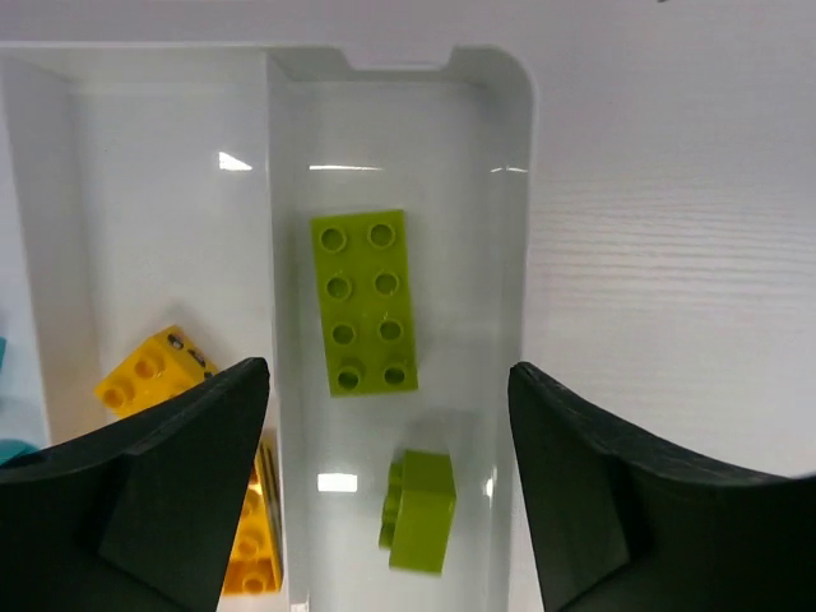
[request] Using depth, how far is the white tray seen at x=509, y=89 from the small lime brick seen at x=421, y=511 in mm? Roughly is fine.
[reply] ~147 millimeters
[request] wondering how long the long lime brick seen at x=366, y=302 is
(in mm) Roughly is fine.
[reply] ~60 millimeters
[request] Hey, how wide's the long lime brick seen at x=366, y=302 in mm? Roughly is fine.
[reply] ~30 millimeters
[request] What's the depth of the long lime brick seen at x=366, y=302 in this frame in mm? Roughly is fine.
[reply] ~163 millimeters
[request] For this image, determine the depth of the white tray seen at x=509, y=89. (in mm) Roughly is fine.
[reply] ~169 millimeters
